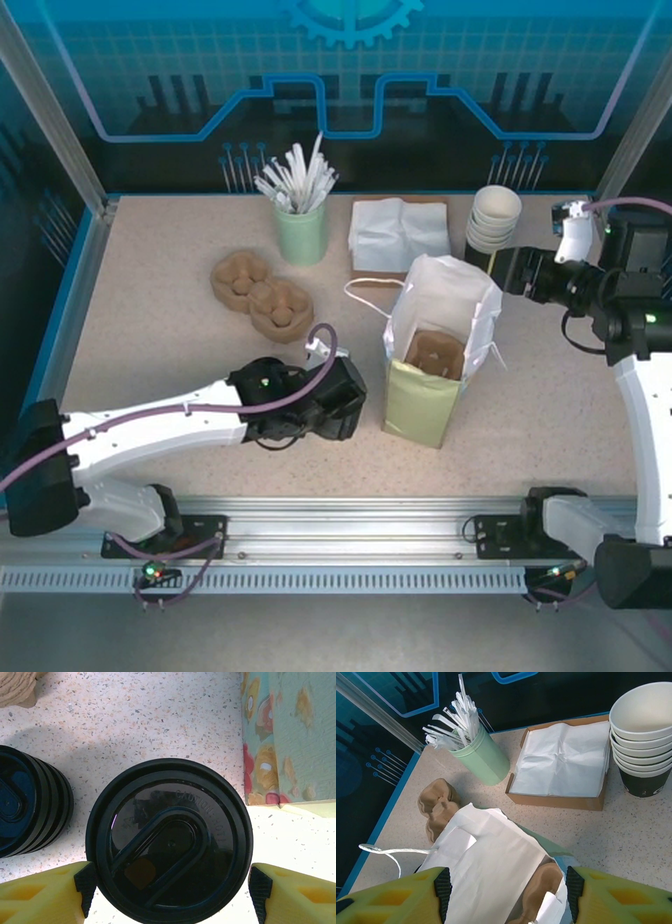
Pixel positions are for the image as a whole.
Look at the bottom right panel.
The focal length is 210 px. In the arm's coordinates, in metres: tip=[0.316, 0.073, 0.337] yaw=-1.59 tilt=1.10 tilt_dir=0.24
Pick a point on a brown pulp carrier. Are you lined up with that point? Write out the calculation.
Brown pulp carrier: at (540, 892)
Where the gripper would land if it went straight down: (598, 916)
Error right in the image: about -0.083 m
Error up in the image: about 0.037 m
Image right, in the arm's axes = (cos(yaw), sin(yaw)) = (cos(-1.59), sin(-1.59)) = (-0.019, -1.000)
Image up, in the arm's axes = (-sin(yaw), cos(yaw)) = (1.000, -0.019)
Move = error right * image right + error up * image up = -0.083 * (-0.019, -1.000) + 0.037 * (1.000, -0.019) = (0.039, 0.082) m
New position = tip + move = (0.316, 0.073) + (0.039, 0.082) = (0.355, 0.155) m
Length of the move = sqrt(0.039^2 + 0.082^2) = 0.091 m
Lined up (within 0.02 m)? 0.091 >= 0.02, so no
